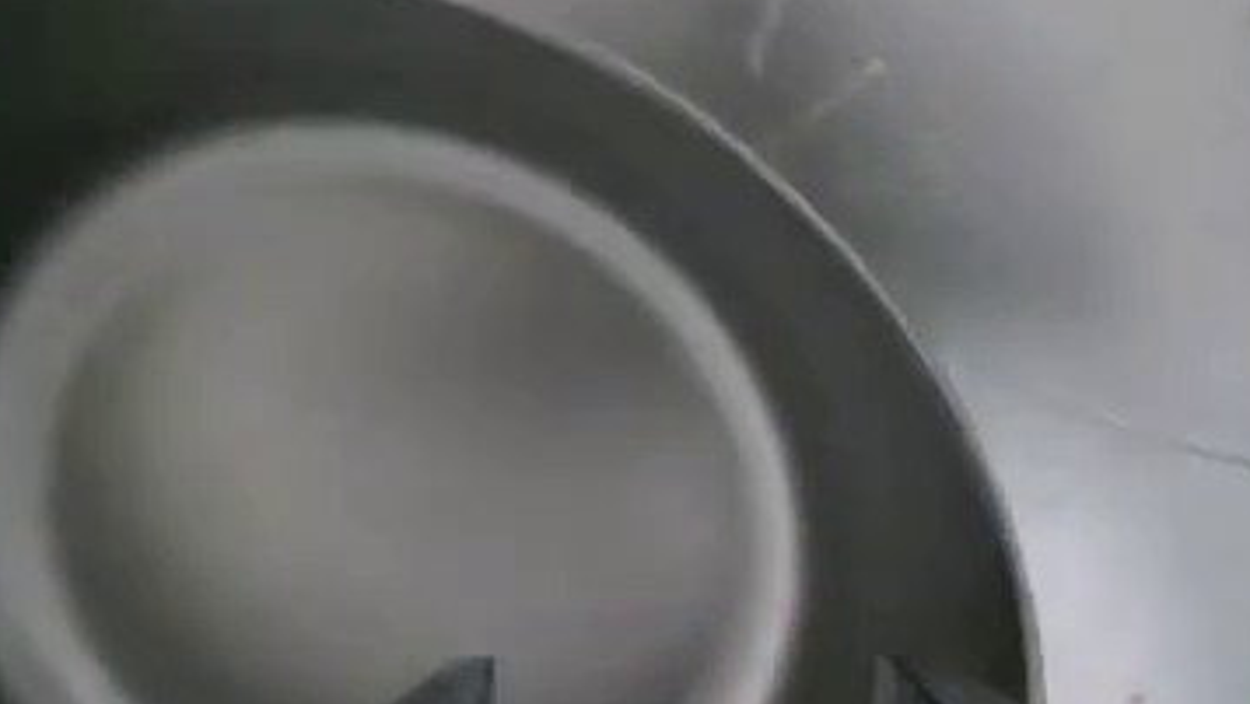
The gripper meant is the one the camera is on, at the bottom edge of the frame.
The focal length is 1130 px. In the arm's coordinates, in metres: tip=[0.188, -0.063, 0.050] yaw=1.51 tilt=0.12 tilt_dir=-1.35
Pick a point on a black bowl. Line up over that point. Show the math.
Black bowl: pixel (260, 467)
Spot straight below the gripper: (697, 464)
Offset right in the image ≈ -0.067 m
Offset up in the image ≈ -0.003 m
Image right, in the arm's axes = (cos(yaw), sin(yaw)) = (cos(1.51), sin(1.51)) = (0.061, 0.998)
Image up, in the arm's axes = (-sin(yaw), cos(yaw)) = (-0.998, 0.061)
Move = offset right × image right + offset up × image up = -0.067 × (0.061, 0.998) + (-0.003) × (-0.998, 0.061) = (-0.001, -0.067) m
New position = tip + move = (0.188, -0.063) + (-0.001, -0.067) = (0.187, -0.130) m
Distance to move = √((-0.001)² + (-0.067)²) = 0.067 m
Lined up already (within 0.02 m)? 0.067 ≥ 0.02, so no
